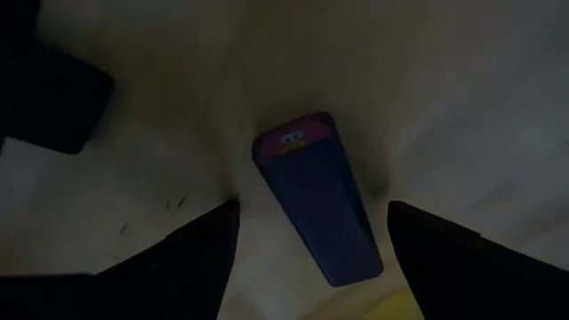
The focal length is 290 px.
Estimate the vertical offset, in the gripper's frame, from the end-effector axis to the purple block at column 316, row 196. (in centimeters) 1.5 cm up
